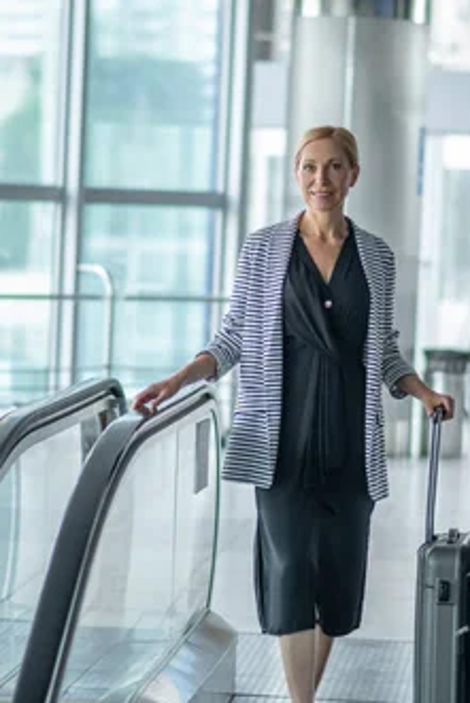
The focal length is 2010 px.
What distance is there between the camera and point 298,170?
18.3 ft

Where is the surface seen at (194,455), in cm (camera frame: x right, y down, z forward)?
(-13, 33, 643)

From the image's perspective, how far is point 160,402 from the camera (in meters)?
5.40

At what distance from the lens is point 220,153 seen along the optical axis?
586 inches

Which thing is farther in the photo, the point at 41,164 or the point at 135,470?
the point at 41,164

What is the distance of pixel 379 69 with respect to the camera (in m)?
13.7

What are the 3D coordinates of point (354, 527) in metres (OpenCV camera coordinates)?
(0.33, 0.49, 5.59)

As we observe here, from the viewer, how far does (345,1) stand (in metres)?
13.8

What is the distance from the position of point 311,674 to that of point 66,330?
867 centimetres

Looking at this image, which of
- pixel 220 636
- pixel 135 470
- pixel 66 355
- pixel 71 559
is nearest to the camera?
pixel 71 559

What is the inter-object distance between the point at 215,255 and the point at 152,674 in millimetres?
9436

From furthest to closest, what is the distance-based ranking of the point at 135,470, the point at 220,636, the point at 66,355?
the point at 66,355, the point at 220,636, the point at 135,470

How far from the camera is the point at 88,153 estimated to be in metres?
14.4

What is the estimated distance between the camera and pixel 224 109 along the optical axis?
1486cm

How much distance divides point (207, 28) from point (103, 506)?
34.5 ft

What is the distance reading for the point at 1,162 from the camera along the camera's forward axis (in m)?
14.1

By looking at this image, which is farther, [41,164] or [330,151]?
[41,164]

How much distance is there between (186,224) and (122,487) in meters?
9.79

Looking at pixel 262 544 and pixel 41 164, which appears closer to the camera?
pixel 262 544

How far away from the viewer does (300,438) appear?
5.52 m

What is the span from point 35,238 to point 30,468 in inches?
336

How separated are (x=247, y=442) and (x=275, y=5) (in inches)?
846

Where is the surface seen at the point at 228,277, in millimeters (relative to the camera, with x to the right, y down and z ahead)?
(-47, -553, 14940)
